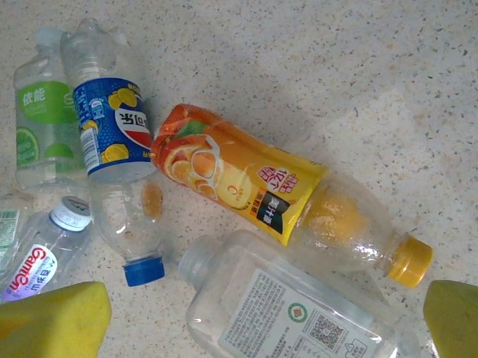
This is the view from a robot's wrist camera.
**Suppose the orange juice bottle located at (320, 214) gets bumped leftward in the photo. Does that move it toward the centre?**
yes

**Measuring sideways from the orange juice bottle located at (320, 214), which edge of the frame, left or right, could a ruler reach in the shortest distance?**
right

